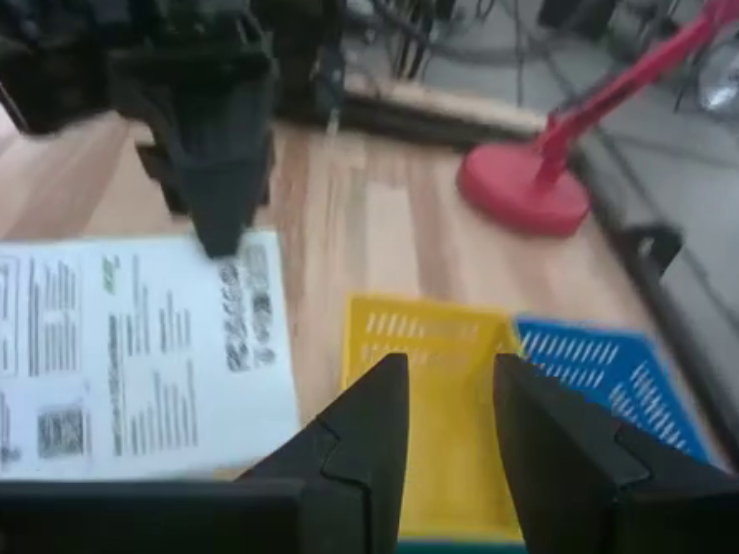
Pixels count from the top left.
(1) In this photo, is the blue basket at (603,362) on the left or the right side of the gripper?
Solution: Right.
(2) Which direction, right or left, gets the blue basket at (603,362) over to the yellow basket at (453,335)?
Solution: Left.
